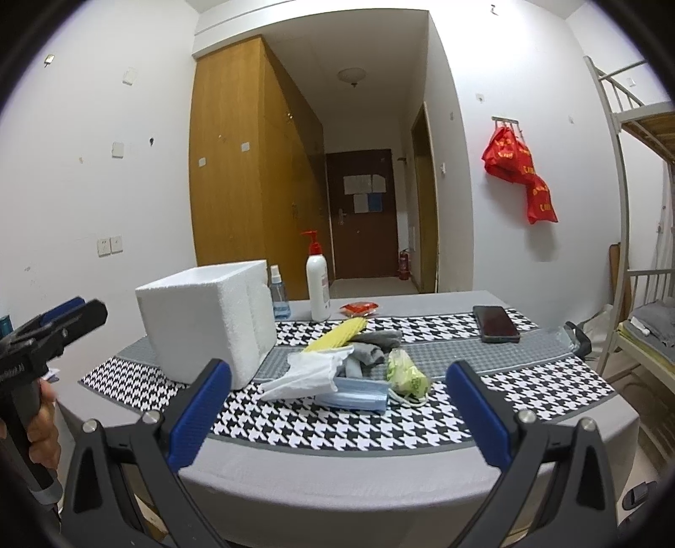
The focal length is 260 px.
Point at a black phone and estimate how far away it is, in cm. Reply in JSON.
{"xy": [496, 323], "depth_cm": 43.2}
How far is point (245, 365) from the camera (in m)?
0.339
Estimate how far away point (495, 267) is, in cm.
132.8
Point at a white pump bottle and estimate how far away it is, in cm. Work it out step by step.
Position in the image: (317, 287)
Edges: (313, 230), (320, 321)
Size in the image = √((320 − 313)² + (321 − 230)²) = 91 px
Physical size ≈ 19.9 cm
Distance = focal length × physical size ÷ size in the image = 260 × 19.9 ÷ 91 = 56.9 cm
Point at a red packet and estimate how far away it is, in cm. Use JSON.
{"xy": [359, 309], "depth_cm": 56.7}
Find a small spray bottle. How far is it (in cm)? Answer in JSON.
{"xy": [279, 295], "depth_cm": 60.4}
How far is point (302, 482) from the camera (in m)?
0.185
